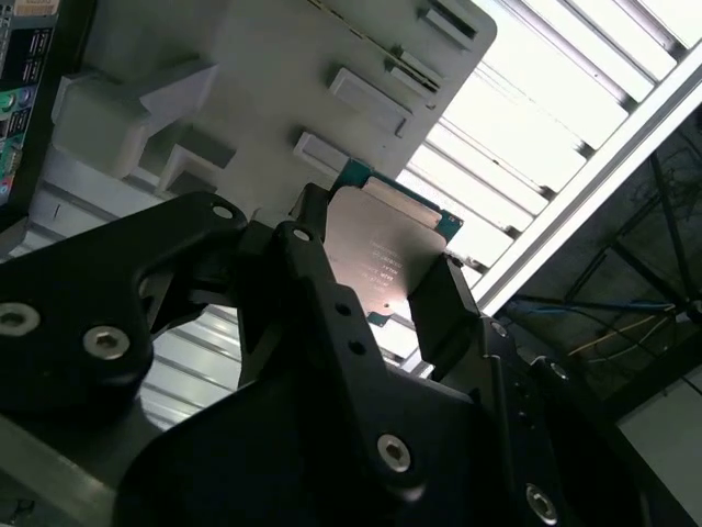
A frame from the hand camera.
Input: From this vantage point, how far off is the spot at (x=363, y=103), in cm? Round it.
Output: about 28 cm
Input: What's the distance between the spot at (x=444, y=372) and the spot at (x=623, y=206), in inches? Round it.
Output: about 53 in
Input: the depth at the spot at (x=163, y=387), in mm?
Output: about 426 mm
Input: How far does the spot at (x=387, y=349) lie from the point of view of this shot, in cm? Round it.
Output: about 41 cm
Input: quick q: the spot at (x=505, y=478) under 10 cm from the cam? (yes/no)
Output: yes
